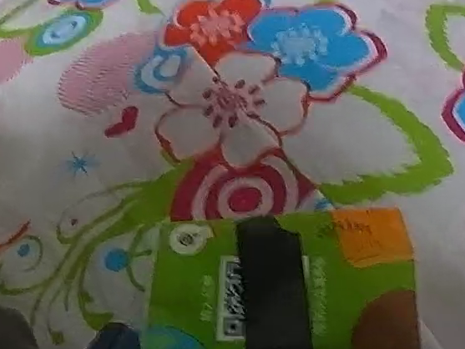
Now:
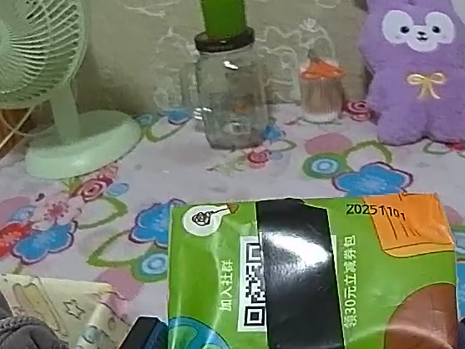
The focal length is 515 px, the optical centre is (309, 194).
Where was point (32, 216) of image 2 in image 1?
out of view
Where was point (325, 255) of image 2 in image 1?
moved
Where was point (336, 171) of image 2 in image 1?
out of view
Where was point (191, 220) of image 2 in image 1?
moved
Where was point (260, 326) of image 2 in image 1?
moved
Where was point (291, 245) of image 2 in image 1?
moved
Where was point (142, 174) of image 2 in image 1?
out of view
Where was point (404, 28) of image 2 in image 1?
out of view
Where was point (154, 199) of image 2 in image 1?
out of view
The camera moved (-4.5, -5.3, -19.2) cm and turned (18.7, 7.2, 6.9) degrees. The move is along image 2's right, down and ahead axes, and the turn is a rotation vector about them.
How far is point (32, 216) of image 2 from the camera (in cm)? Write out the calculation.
Same point in image 1: out of view, so can't triangulate
Depth ≈ 53.5 cm
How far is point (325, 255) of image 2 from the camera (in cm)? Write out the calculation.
Same point in image 1: it moved, so can't triangulate
Depth ≈ 12.2 cm
